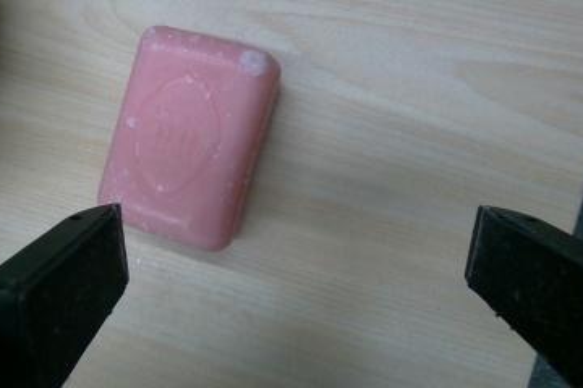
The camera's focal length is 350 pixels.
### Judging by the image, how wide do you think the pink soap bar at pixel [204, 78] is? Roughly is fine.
approximately 5 cm

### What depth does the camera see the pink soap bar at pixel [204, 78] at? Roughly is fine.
approximately 12 cm

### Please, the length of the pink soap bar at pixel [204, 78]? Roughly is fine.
approximately 7 cm

